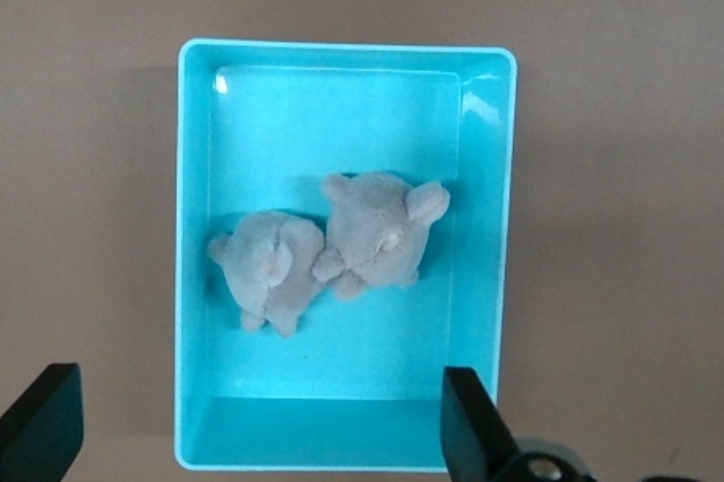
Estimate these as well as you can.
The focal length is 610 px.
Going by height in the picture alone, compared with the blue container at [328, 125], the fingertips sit lower.
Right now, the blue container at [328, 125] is 39.3 cm from the gripper tips.
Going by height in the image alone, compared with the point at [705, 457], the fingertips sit higher.
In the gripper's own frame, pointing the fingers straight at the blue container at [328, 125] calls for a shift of 3.5 cm right and 6.9 cm up.
